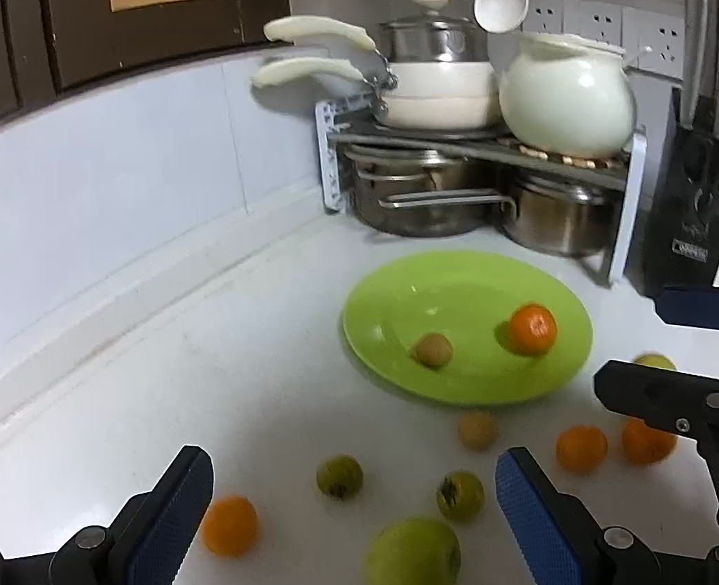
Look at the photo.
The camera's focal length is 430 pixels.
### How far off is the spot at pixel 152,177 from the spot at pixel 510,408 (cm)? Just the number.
41

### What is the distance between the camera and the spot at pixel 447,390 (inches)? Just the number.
11

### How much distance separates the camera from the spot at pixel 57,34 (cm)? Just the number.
30

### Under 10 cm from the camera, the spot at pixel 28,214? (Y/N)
N

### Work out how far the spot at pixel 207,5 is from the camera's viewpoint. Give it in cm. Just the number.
44

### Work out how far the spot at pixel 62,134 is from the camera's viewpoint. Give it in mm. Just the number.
307

